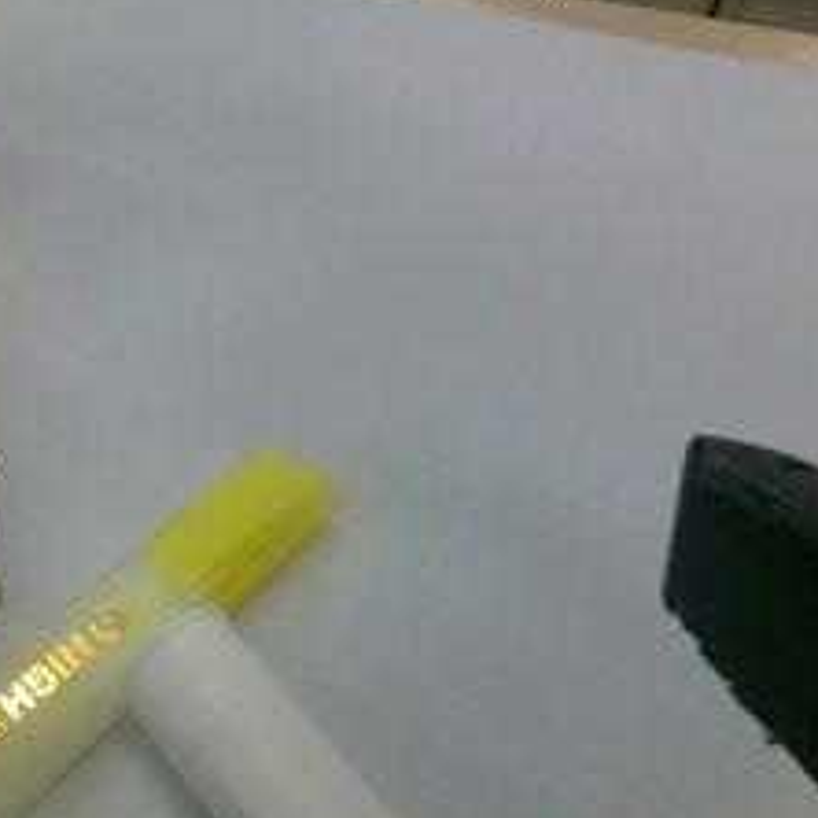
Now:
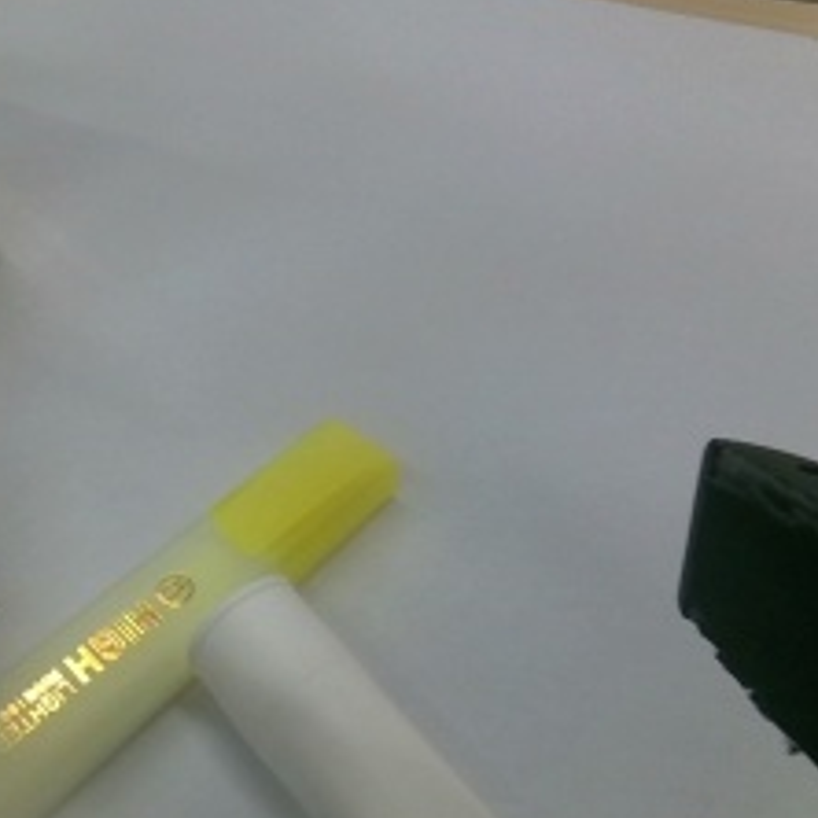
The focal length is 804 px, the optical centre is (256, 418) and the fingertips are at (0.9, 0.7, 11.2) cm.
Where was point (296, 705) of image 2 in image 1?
[223, 737]
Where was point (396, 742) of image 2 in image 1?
[320, 771]
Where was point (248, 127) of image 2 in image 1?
[197, 150]
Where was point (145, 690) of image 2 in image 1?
[79, 724]
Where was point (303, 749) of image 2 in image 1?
[231, 780]
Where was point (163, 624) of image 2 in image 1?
[96, 658]
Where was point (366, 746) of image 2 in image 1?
[291, 775]
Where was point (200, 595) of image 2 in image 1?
[133, 627]
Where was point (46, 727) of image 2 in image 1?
out of view
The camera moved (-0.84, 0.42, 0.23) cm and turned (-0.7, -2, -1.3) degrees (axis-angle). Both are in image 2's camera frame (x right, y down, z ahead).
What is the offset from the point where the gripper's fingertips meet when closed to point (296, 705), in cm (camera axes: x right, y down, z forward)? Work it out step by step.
In image 1: (223, 737)
Lens distortion: small
With the camera's turn undone = (223, 737) rotated by (0.7, 2, 1.3) degrees = (244, 725)
Shift in x = 244 - 296 = -52 px
Pixels from centre = 244 - 256 = -12 px
Depth = (focal length * move right - pixels from centre * move ahead) / shift = (804 * (-0.84) - (-12) * 0.23) / (-52) = (-675.36 - (-2.76)) / (-52) = -672.6 / (-52) = 12.9 cm
Right of the camera = (x - centre x) * depth / focal length = (296 - 256) * 12.9 / 804 = 0.6 cm
Down from the camera = (y - centre y) * depth / focal length = (705 - 418) * 12.9 / 804 = 4.6 cm
From the fingertips = (right, down, depth) - fingertips = (0.6, 4.6, 12.9) - (0.9, 0.7, 11.2) = (-0.3, 3.9, 1.7) cm
Between the fingers? no
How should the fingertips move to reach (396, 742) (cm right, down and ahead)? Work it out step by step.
In image 1: (320, 771)
Lens distortion: small
With the camera's turn undone = (320, 771) rotated by (0.7, 2, 1.3) degrees = (340, 762)
Shift in x = 340 - 396 = -56 px
Pixels from centre = 340 - 256 = 84 px
Depth = (focal length * move right - pixels from centre * move ahead) / shift = (804 * (-0.84) - 84 * 0.23) / (-56) = (-675.36 - 19.32) / (-56) = -694.68 / (-56) = 12.4 cm
Right of the camera = (x - centre x) * depth / focal length = (396 - 256) * 12.4 / 804 = 2.2 cm
Down from the camera = (y - centre y) * depth / focal length = (742 - 418) * 12.4 / 804 = 5.0 cm
From the fingertips = (right, down, depth) - fingertips = (2.2, 5.0, 12.4) - (0.9, 0.7, 11.2) = (1.3, 4.3, 1.2) cm
Between the fingers? no
